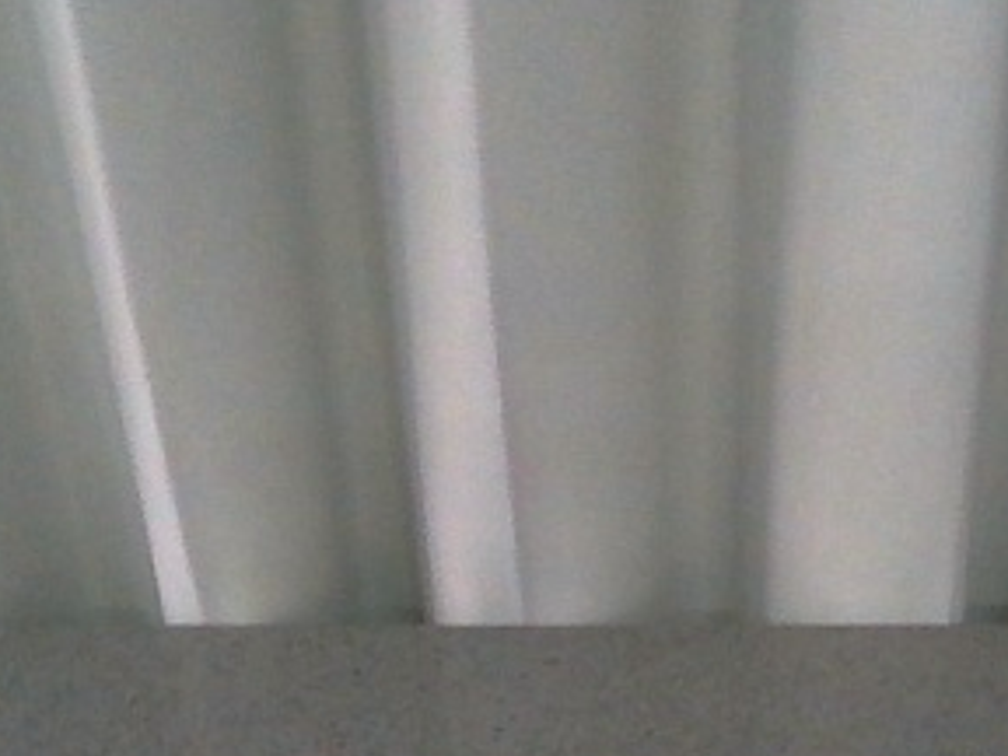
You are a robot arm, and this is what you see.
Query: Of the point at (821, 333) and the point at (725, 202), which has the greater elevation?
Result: point at (725, 202)
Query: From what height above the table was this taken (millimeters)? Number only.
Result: 360
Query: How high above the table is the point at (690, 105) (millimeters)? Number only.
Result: 231
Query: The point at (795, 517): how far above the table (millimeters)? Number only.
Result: 45
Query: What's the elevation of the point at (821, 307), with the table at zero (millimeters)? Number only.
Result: 151
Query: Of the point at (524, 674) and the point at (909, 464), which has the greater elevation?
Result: point at (909, 464)
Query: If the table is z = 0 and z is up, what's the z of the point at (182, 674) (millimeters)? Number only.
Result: 0
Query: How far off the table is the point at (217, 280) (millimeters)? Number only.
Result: 166
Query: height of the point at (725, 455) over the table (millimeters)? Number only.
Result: 64
